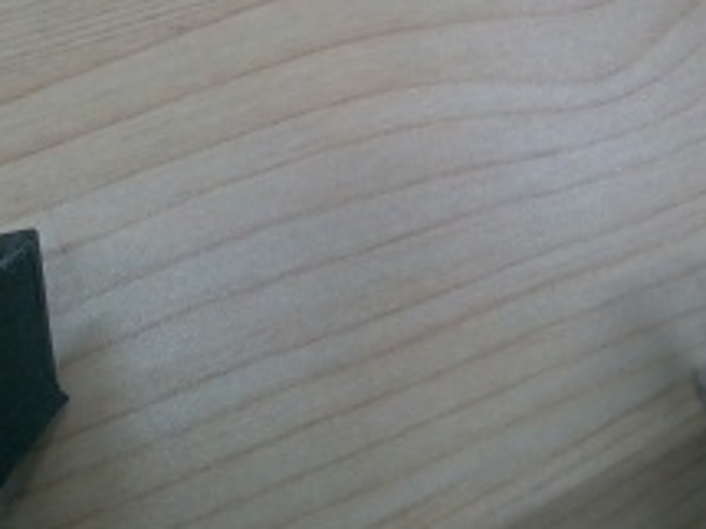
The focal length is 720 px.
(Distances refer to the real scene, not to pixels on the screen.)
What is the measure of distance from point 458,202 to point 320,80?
0.03 meters

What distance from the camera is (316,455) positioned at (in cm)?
9.7

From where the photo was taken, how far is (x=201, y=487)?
9.5cm

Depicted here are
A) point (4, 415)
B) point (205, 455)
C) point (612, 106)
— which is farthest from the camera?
point (612, 106)

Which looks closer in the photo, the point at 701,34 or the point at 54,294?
the point at 54,294

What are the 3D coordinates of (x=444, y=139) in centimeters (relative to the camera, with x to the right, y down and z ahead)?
(1.5, -2.1, 11.7)

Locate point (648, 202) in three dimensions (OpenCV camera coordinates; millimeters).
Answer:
(47, -10, 115)

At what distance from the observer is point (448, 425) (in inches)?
3.92

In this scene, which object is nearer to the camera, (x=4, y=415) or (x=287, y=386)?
(x=4, y=415)

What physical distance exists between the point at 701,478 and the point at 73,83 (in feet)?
0.37

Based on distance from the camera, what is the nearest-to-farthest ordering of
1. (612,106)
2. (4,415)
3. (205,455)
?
(4,415) < (205,455) < (612,106)

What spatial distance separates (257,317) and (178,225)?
0.02 metres

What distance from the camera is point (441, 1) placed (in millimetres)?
129

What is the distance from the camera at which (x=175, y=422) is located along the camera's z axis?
9.8 cm

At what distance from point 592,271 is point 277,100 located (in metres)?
0.06

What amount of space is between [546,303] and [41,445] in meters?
0.07

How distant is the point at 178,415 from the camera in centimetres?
9.8

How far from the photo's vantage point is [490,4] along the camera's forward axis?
0.13m

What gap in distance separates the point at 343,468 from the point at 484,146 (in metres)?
0.06

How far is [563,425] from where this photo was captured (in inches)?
3.96

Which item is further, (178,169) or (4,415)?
(178,169)

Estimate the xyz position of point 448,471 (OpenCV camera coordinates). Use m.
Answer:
(0.013, 0.028, 0.097)

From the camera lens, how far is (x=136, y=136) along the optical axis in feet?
0.38
